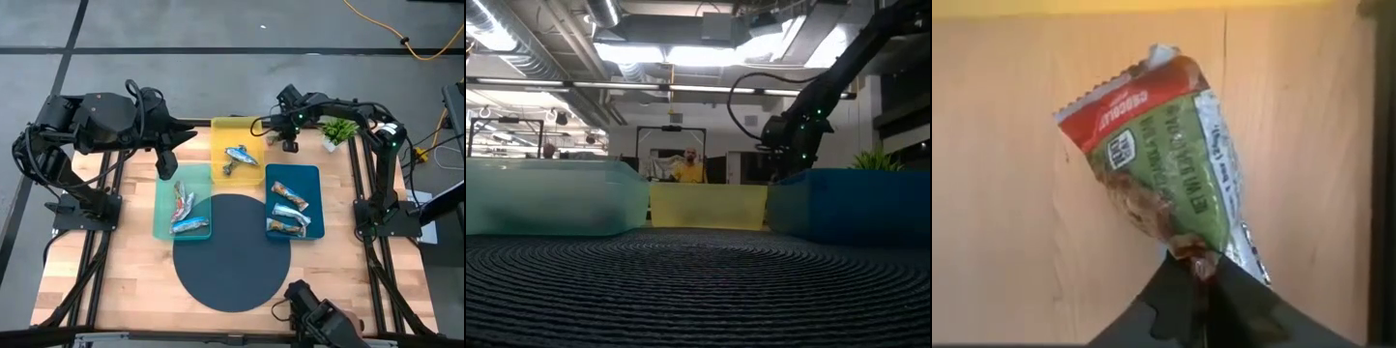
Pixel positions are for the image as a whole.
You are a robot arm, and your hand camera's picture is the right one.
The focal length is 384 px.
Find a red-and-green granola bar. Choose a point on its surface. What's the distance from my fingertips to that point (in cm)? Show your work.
Where the fingertips would meet: at (1193, 275), depth ≈ 10.9 cm
Red-and-green granola bar: at (1164, 154), depth ≈ 8.9 cm
Forward = object depth - fingertip depth = 8.9 - 10.9 = -2.0 cm
Right of the fingertips ≈ -0.9 cm
Down from the fingertips ≈ -3.1 cm
Total distance = √(forward² + right² + down²) = √((-2.0)² + (-0.9)² + (-3.1)²) = 3.8 cm
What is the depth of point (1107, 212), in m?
0.12
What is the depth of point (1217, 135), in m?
0.09
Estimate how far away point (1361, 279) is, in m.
0.12
